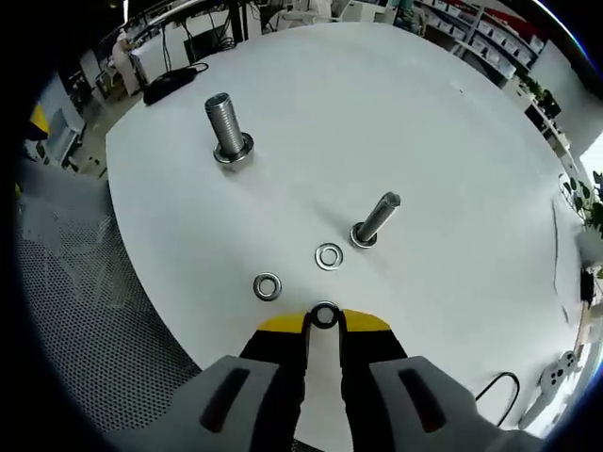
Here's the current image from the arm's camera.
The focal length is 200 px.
1. Let's figure out how wide the small metal washer near (327, 247) is. Use centimetres.
2.0 cm
2. Work out how far the small metal washer near (327, 247) is from the camera's viewpoint. Use centimetres.
14.0 cm
